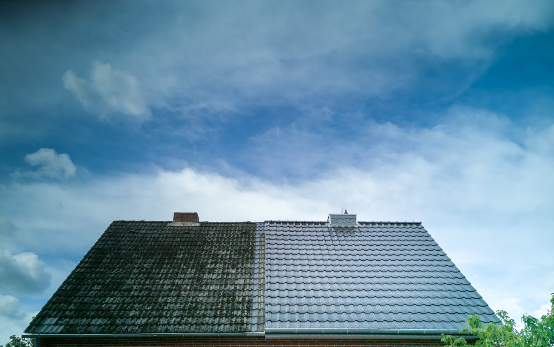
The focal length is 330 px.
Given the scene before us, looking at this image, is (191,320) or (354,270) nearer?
(191,320)

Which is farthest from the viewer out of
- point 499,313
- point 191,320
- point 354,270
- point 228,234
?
point 228,234

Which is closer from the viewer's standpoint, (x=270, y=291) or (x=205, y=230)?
(x=270, y=291)

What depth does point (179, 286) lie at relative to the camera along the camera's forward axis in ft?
33.3

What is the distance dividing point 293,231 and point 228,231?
2.64 m

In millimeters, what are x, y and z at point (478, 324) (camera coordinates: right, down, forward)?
(4359, 3272, 7078)

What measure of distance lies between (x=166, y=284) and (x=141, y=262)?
5.16 feet

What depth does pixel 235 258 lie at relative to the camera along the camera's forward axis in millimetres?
11422

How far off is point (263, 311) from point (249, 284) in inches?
46.5

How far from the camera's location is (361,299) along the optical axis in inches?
381

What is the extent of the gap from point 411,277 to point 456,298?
1378mm

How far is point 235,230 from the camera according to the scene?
1324 cm

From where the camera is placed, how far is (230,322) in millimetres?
8914

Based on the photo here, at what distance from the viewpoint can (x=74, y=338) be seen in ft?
29.1

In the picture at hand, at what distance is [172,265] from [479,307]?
9.64m

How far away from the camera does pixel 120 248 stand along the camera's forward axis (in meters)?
12.0

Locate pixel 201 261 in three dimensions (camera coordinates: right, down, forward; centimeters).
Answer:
(-262, 304, 1132)

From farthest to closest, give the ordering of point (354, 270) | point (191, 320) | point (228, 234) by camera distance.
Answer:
point (228, 234) → point (354, 270) → point (191, 320)

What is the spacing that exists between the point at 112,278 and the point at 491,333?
10334 mm

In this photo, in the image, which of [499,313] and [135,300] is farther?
[135,300]

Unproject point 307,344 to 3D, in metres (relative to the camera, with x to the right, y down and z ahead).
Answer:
(0.81, 4.55, 8.72)

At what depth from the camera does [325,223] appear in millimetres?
13836

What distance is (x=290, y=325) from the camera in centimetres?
872
